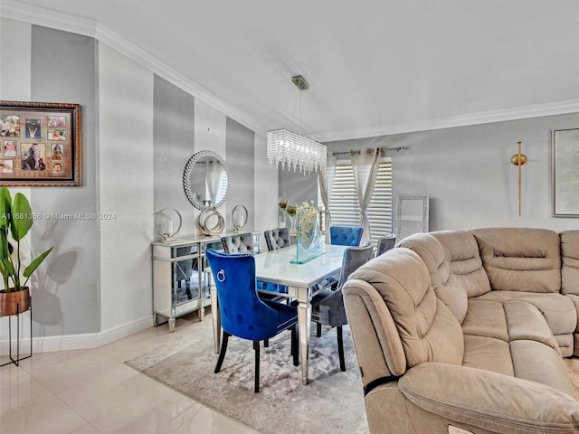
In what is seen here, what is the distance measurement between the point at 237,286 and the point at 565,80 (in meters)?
3.95

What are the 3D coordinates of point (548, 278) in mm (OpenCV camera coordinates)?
(2428, 572, 2924)

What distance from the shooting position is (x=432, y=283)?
224cm

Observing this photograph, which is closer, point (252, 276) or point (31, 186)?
point (252, 276)

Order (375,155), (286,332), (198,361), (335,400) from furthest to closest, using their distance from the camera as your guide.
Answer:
(375,155) → (286,332) → (198,361) → (335,400)

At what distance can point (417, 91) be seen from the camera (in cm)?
371

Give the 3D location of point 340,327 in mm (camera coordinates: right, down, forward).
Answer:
(423, 916, 2580)

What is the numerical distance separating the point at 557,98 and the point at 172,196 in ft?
15.3

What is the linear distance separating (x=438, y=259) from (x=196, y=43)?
305 centimetres

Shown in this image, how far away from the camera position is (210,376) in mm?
2447

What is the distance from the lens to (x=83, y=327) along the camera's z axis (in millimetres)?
2992

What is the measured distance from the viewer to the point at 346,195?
5.19m

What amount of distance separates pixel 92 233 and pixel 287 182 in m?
3.42

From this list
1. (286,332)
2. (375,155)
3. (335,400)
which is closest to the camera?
(335,400)

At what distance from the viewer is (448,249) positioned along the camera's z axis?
291 centimetres

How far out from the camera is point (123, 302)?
3244 millimetres

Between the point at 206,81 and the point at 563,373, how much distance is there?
4.22 m

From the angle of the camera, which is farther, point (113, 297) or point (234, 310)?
point (113, 297)

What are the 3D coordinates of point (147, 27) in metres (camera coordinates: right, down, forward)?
(-1.35, -1.80, 2.96)

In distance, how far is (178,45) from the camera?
322 cm

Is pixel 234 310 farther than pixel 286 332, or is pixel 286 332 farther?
pixel 286 332

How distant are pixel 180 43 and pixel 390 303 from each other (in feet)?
10.5

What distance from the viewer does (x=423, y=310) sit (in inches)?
66.6
